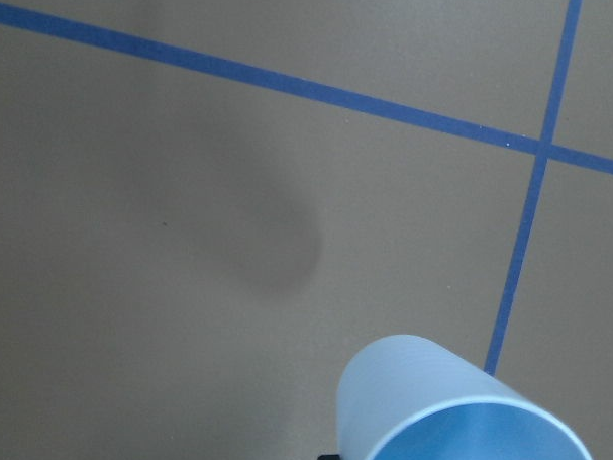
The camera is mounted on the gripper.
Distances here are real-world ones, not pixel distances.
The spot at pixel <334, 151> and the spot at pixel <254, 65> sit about 2.6 inches from each other.
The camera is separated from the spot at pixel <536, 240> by 12.8 inches.
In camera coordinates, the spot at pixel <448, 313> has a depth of 12.5 inches.
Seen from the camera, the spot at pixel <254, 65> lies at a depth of 10.4 inches.
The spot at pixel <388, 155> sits 11.4 inches from the camera.
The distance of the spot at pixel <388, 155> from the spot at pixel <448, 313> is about 4.6 inches.
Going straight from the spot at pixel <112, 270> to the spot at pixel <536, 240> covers 10.9 inches.
